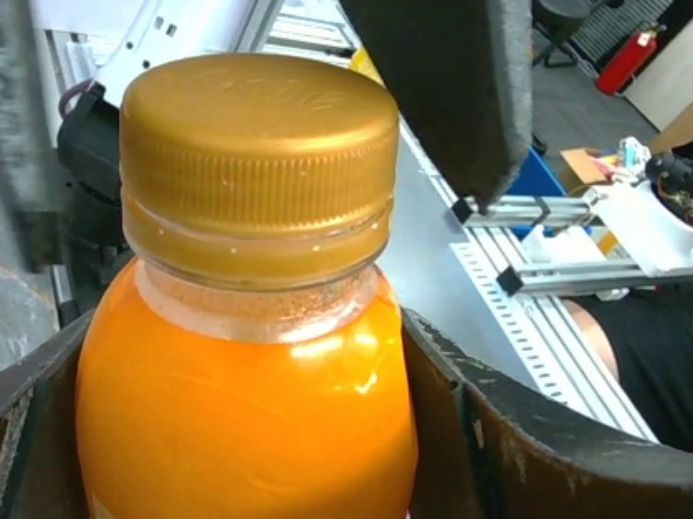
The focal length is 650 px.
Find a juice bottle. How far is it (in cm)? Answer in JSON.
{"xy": [247, 428], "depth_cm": 8.2}
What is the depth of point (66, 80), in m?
0.705
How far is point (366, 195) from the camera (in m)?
0.088
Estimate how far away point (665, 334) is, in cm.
86.2
